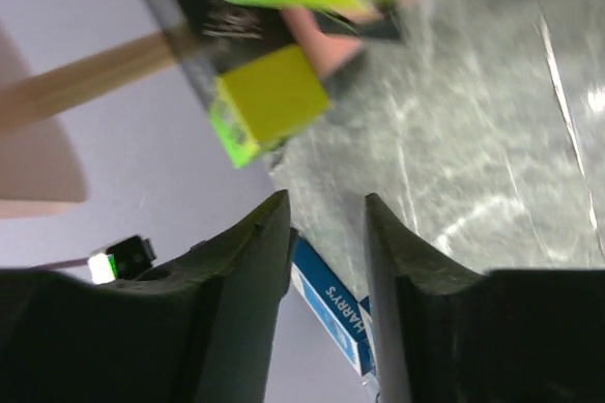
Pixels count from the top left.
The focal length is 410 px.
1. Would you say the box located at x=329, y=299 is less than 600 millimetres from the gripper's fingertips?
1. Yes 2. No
1
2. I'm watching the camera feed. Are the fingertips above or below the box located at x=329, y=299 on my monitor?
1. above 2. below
1
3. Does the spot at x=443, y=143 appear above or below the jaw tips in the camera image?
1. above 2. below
1
